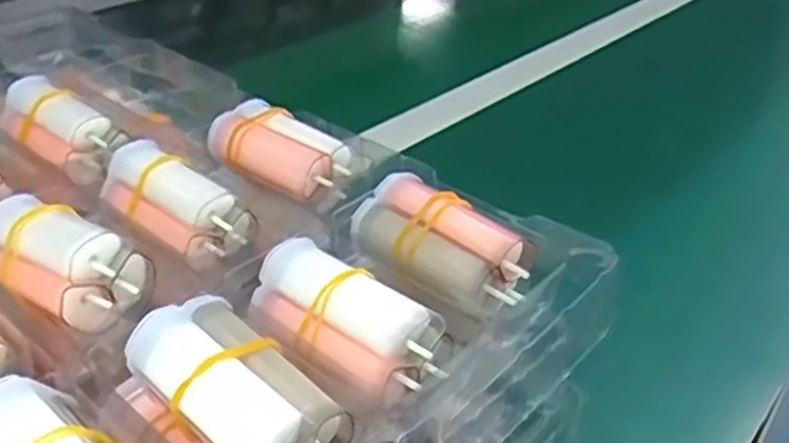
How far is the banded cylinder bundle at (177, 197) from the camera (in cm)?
30.9
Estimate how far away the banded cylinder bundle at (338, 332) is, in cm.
25.1
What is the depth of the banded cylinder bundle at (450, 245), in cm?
28.4
